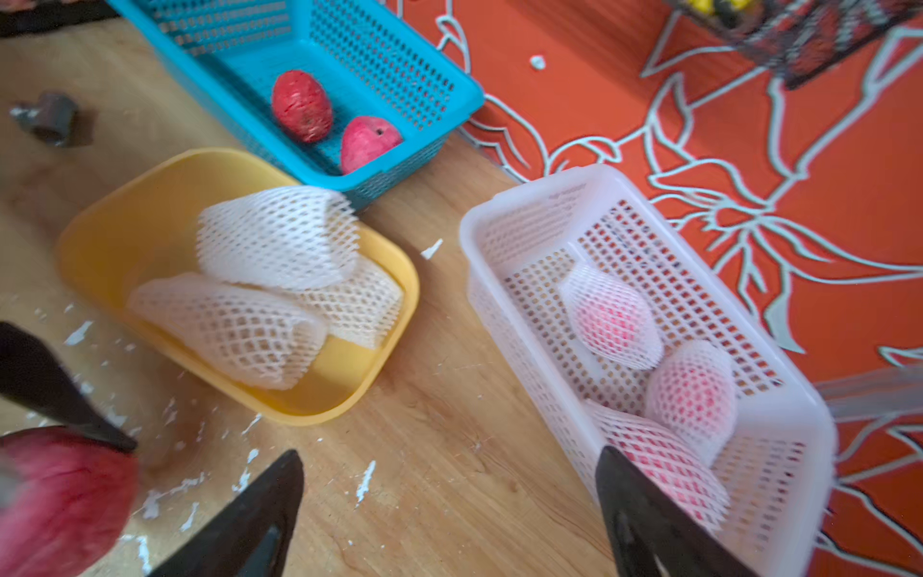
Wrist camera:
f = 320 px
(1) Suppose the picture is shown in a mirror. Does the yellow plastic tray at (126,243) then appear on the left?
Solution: no
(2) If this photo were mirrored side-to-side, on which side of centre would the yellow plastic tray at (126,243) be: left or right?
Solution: right
